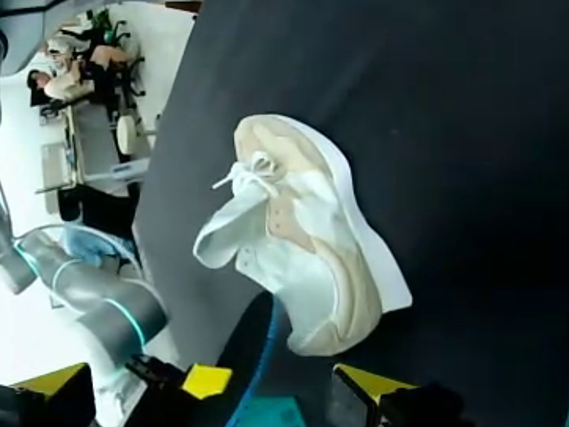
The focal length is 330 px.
**Question:** Find out if the spot at (40, 176) is farther than 280 inches from the camera
Return a boolean.
**Answer:** False

**Question:** What depth does the camera see the spot at (3, 164) at?
**Answer:** 113.9 inches.

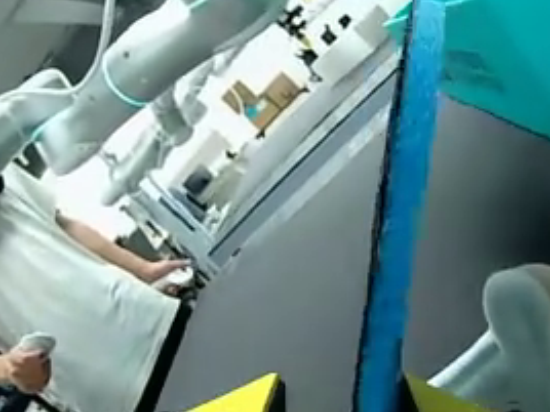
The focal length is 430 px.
**Question:** Find out if the spot at (273, 189) is farther than 35 inches from the camera
Return a boolean.
**Answer:** True

**Question:** What depth does the camera see the spot at (315, 165) at?
**Answer:** 46.8 inches.

